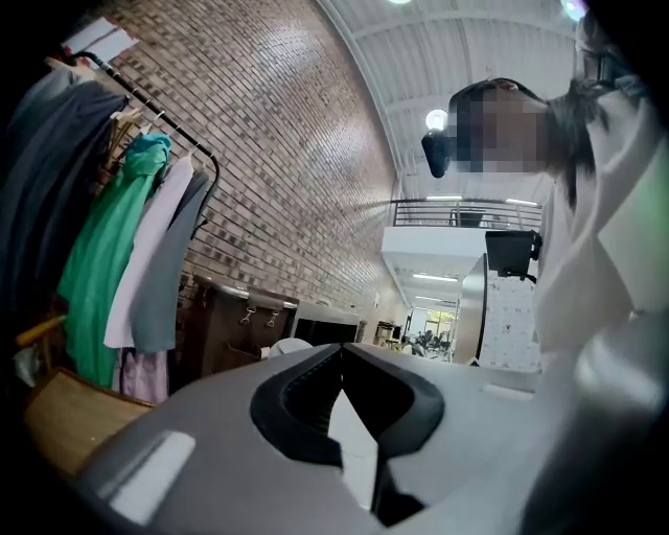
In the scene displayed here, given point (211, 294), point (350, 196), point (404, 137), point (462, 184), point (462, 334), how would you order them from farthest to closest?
1. point (462, 184)
2. point (404, 137)
3. point (350, 196)
4. point (462, 334)
5. point (211, 294)

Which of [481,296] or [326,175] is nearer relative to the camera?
[481,296]

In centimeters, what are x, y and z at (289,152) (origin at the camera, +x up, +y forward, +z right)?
(90.9, 106.5, -38.4)

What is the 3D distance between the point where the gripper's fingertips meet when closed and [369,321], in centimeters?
313.1

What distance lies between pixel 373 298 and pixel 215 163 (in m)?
3.063

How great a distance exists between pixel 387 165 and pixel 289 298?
391.6 centimetres

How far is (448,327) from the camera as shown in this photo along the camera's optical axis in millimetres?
4213

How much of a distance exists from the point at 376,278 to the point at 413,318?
2890 mm

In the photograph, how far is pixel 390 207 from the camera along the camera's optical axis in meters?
3.605

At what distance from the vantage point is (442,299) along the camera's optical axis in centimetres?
454.2

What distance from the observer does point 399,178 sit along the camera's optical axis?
4212 mm

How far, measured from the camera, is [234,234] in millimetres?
822

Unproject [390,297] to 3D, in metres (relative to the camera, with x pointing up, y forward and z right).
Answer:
(-0.918, 4.459, 1.559)

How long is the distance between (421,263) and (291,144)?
128.28 inches

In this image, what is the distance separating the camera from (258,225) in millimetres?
955

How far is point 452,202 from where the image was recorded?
2.975 m

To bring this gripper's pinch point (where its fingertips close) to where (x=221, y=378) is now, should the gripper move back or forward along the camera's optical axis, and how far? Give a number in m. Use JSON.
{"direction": "back", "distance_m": 0.056}

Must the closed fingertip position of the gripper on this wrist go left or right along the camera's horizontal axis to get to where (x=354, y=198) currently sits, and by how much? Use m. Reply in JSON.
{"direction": "right", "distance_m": 0.231}

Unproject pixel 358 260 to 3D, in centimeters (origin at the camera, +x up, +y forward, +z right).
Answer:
(8.0, 229.2, 30.3)

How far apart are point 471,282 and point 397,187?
11.630 feet

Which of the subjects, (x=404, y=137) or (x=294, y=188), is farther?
(x=404, y=137)

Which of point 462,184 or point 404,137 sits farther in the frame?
point 462,184

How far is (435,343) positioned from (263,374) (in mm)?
5649

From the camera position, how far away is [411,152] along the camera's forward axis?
143.43 inches

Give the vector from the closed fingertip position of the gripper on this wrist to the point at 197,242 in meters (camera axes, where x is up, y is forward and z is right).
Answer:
(0.172, 0.538, -0.726)

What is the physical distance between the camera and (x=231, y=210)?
78.8 cm

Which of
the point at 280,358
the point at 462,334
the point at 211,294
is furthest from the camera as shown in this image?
the point at 462,334
